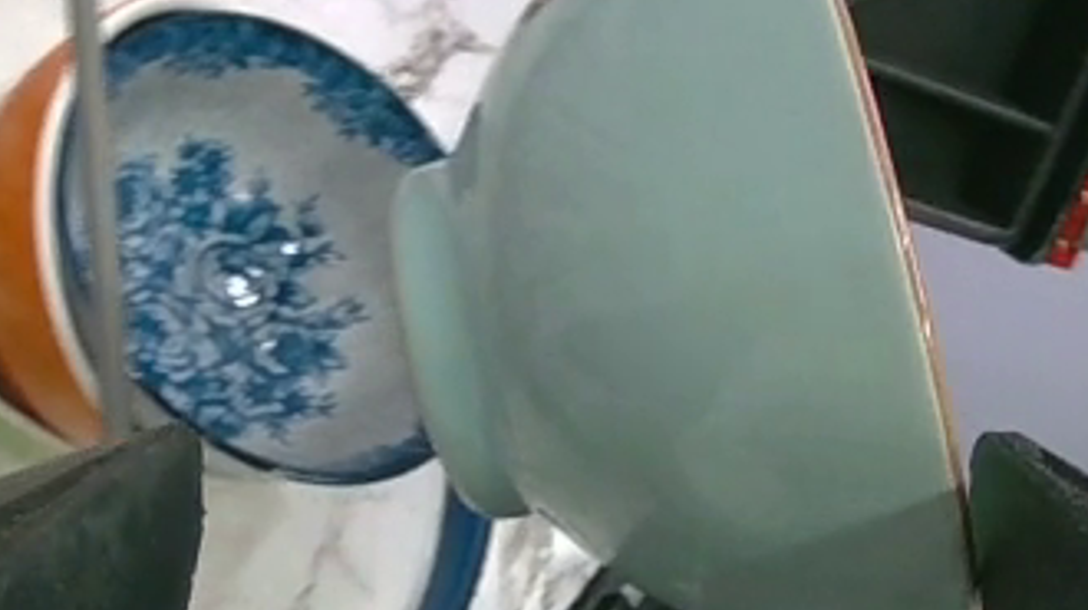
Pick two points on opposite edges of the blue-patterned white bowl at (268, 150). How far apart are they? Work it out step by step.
Physical size: about 11.1 cm
Opposite edges: (273, 21), (273, 469)
Size in pixels = 469 - 21 = 448 px
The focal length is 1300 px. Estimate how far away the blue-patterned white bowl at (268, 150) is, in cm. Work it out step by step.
Depth = focal length * physical size / size in pixels = 1300 * 11.1 / 448 = 32.2 cm
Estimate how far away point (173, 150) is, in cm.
32.9
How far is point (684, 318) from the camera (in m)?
0.140
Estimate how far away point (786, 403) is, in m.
0.138
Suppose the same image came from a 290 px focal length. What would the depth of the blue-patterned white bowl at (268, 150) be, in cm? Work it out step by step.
Depth = focal length * physical size / size in pixels = 290 * 11.1 / 448 = 7.2 cm
